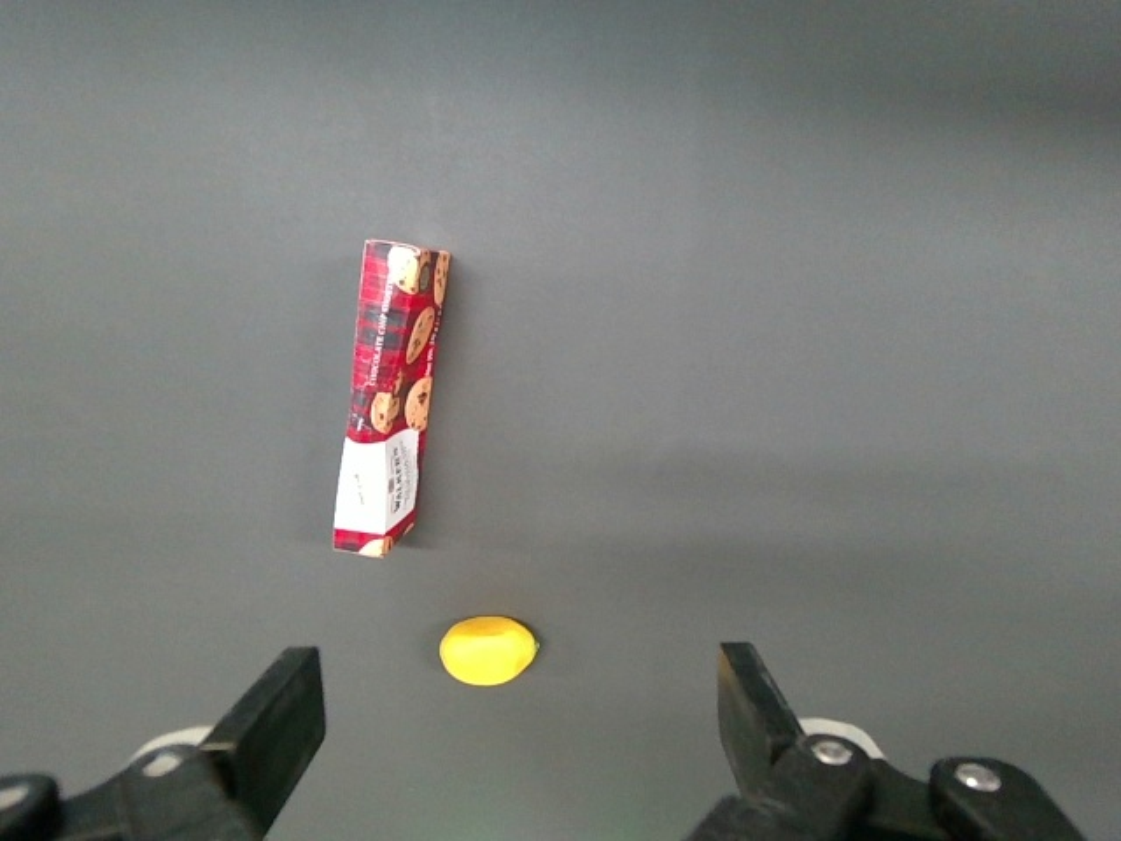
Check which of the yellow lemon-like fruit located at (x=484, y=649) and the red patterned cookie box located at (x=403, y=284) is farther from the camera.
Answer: The yellow lemon-like fruit is further away.
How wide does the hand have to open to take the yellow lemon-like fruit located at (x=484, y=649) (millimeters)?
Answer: Maybe 57 mm.
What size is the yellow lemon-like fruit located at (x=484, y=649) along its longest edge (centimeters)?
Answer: 8.1 cm.
